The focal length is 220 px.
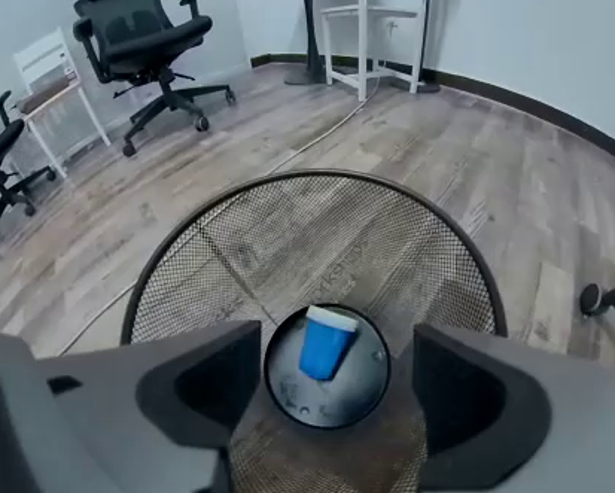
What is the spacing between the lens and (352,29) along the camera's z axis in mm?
1143

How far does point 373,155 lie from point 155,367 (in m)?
0.70

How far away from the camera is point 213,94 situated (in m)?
1.28

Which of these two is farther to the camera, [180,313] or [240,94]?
[240,94]

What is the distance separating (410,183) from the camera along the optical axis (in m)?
0.54

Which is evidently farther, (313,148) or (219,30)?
(219,30)

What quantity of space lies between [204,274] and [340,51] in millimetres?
1852

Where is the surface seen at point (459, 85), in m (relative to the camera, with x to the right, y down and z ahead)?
(0.916, -0.958, 0.956)

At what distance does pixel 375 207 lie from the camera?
0.51m

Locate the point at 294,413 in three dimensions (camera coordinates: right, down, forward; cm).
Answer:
(-2.4, 25.1, 30.7)

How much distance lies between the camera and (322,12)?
771mm

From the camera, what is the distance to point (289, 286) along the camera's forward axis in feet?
1.40

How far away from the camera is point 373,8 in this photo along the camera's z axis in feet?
1.93

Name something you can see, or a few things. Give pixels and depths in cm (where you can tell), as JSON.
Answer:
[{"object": "black office chair", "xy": [145, 29]}, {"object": "blue paper cup", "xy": [326, 346], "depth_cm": 32.7}, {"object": "black wire-mesh trash bin", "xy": [450, 230]}]

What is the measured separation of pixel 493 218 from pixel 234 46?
2401 millimetres

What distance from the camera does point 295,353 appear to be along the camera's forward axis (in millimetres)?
355

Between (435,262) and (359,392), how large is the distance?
0.28 metres

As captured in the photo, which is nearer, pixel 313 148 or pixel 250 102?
pixel 313 148
